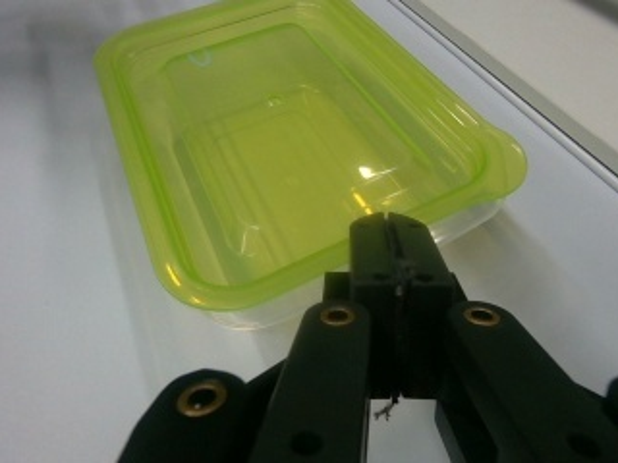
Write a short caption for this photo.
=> A black robot gripper reaches toward a plastic food container on a pale surface.
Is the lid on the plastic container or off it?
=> The lid is on the container.
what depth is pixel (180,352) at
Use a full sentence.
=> Seen from the camera, pixel (180,352) lies at a depth of 15.3 centimetres.
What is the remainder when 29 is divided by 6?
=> 5
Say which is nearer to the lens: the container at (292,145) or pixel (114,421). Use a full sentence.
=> Comparing how far the container at (292,145) and pixel (114,421) are from the camera, the nearer is pixel (114,421).
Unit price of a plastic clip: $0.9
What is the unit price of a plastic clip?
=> $0.9
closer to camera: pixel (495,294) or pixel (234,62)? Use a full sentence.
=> Comparing pixel (495,294) and pixel (234,62), the smaller distance from the camera belongs to pixel (495,294).
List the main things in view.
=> Lidded plastic container, black gripper, white surface
